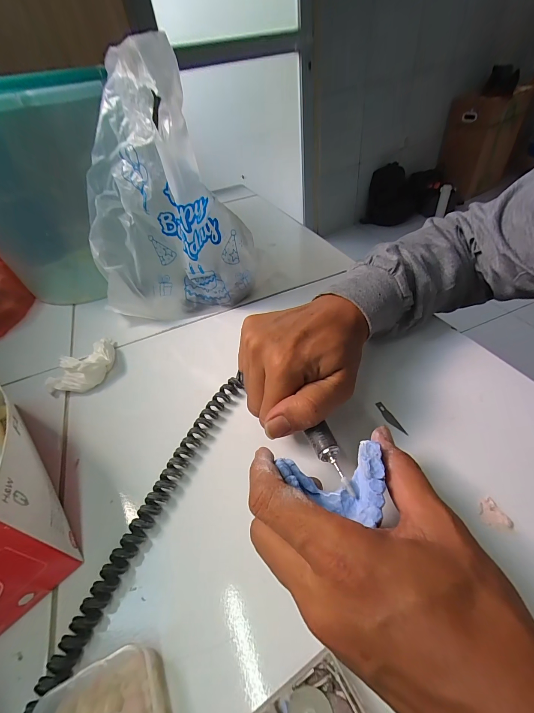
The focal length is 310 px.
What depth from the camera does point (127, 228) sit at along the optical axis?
347mm

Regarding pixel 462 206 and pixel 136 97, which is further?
pixel 462 206

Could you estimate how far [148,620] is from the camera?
18.5 cm

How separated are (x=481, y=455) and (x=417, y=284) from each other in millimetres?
156

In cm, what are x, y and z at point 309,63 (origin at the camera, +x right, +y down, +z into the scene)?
(20.6, -142.8, 151.1)

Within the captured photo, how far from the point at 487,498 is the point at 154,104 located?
408 mm

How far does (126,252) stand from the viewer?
1.172 feet

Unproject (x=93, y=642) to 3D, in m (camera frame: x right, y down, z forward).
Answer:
(-0.100, 0.166, 0.179)

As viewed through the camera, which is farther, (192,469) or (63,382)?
(63,382)

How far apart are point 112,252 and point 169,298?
79 mm

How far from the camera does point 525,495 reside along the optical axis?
0.701 feet

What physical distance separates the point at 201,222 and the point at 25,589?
1.056 feet

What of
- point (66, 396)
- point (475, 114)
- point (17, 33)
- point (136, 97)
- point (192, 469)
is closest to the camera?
point (192, 469)

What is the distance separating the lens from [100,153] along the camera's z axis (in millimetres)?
321

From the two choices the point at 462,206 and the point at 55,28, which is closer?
the point at 55,28

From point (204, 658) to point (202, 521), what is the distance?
73 mm

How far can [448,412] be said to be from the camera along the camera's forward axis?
263 millimetres

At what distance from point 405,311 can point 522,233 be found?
0.13 metres

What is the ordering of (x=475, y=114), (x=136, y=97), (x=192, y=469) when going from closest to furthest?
(x=192, y=469) < (x=136, y=97) < (x=475, y=114)

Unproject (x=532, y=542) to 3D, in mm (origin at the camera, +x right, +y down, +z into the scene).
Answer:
(165, 115, 193)

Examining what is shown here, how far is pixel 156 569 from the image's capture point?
206 millimetres

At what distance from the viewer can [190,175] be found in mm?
285

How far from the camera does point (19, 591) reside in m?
0.18
